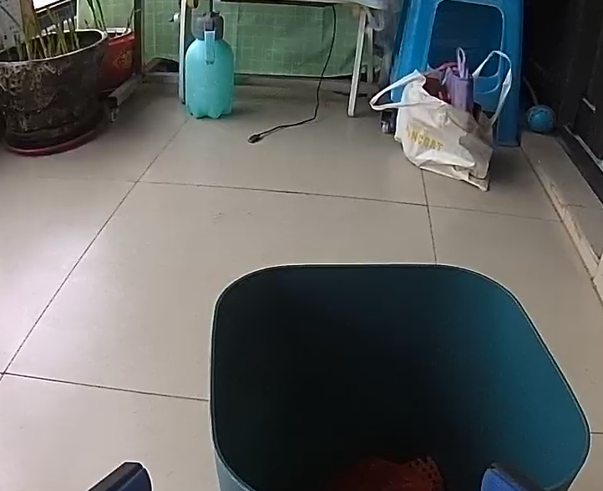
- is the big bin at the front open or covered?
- open, no lid on it
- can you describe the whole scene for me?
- it's a room or balcony with a pale tiled floor and a large teal container in the foreground with something reddish inside. further back there are potted plants, a turquoise bottle that looks like a sprayer, a black cable on the floor and a blue plastic stool. a white bag with stuff in it sits in front of the stool.
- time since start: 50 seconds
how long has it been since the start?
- 50 seconds
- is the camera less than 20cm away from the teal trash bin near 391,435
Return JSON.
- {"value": false}
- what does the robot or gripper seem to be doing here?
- it looks like it's handling or moving a bin across the floor.
